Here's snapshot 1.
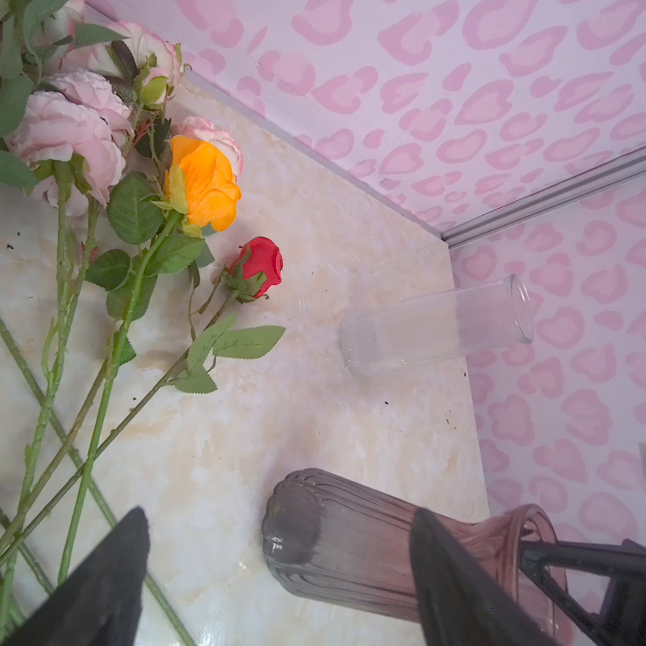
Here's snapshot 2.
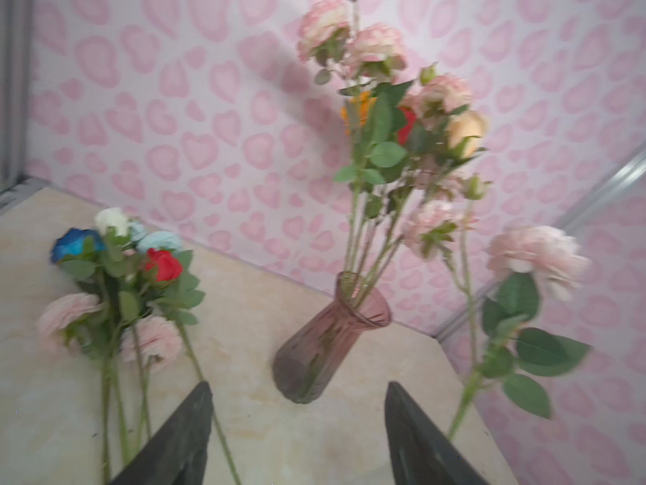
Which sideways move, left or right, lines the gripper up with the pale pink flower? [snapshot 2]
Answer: Left
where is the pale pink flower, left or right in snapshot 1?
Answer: Left
